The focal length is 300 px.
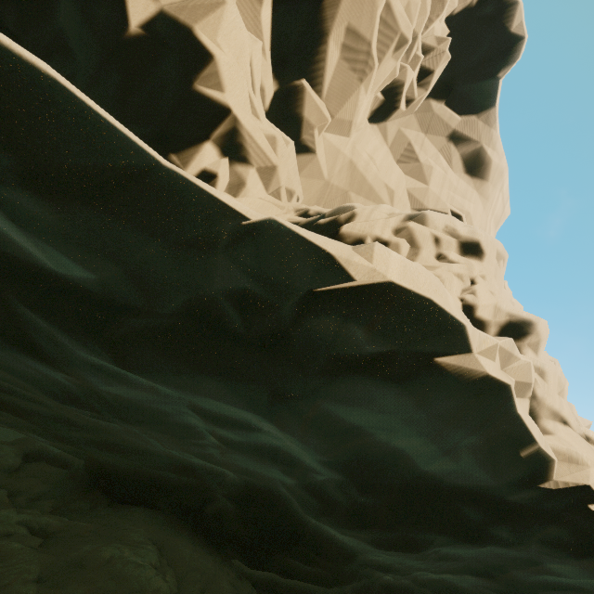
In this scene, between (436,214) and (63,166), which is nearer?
(63,166)

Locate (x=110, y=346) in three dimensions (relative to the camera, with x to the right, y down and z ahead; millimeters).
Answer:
(-1995, 532, 3184)

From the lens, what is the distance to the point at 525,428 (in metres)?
4.54

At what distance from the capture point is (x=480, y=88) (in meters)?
19.5

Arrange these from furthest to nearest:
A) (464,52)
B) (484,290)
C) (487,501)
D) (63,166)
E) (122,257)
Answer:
(464,52)
(484,290)
(487,501)
(122,257)
(63,166)

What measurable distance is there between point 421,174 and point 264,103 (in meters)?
11.3

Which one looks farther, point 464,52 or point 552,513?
point 464,52

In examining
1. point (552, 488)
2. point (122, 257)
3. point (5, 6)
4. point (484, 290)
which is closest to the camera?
point (122, 257)

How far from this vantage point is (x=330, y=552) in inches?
318

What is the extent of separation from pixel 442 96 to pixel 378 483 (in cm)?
2211

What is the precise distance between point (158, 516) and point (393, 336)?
10416 millimetres

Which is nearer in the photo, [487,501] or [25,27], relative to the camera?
[487,501]

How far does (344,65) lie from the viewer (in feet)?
41.8

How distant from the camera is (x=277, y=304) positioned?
3.20 metres

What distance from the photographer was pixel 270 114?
41.1 ft

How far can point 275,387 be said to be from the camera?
11.7 ft

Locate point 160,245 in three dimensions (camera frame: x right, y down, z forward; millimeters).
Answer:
(-1319, -496, 2861)

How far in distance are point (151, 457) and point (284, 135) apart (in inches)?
442

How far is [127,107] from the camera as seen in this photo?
26.4 feet

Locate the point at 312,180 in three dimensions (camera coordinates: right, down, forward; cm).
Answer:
(75, -572, 1458)

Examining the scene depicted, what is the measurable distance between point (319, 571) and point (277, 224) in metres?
11.0

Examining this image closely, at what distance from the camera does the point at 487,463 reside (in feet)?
16.6

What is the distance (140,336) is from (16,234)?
1538 mm
